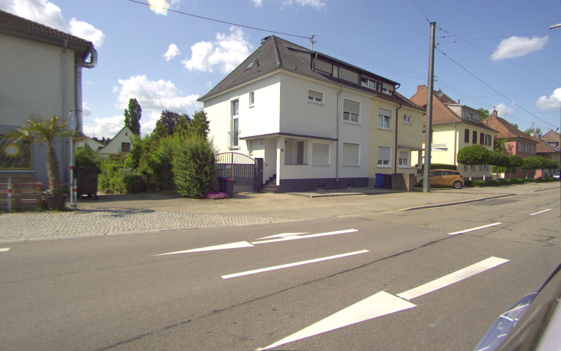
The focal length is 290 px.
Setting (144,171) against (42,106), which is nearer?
(42,106)

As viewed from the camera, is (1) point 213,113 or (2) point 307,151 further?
(1) point 213,113

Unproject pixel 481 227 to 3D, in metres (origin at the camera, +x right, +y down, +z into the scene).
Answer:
(5.68, 1.46, 8.04)

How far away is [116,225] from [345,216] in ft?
22.9

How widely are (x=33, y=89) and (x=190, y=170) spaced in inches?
298

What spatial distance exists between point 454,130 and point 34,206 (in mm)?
36646

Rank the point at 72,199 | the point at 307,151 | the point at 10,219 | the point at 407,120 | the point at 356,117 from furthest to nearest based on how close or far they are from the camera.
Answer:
1. the point at 407,120
2. the point at 356,117
3. the point at 307,151
4. the point at 72,199
5. the point at 10,219

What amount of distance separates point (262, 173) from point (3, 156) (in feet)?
38.9

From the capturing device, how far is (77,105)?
46.7 ft

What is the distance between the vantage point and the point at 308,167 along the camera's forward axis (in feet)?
57.4

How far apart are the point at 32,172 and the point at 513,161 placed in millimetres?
46475

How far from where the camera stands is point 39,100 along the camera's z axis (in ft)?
42.1

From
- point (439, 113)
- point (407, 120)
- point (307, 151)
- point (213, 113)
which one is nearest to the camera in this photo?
point (307, 151)

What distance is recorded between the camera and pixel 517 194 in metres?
19.7

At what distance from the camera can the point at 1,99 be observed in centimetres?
1203

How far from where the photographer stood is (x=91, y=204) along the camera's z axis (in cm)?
1050

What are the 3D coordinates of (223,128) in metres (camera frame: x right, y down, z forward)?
(-3.91, -3.08, 21.13)

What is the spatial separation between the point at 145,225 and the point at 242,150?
11746 millimetres

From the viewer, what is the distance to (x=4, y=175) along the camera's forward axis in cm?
1188

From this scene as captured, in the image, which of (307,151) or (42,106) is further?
(307,151)

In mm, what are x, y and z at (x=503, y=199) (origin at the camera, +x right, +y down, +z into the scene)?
(12414, 1441, 15899)

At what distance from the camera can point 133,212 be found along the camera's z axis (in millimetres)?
9152

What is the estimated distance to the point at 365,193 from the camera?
656 inches
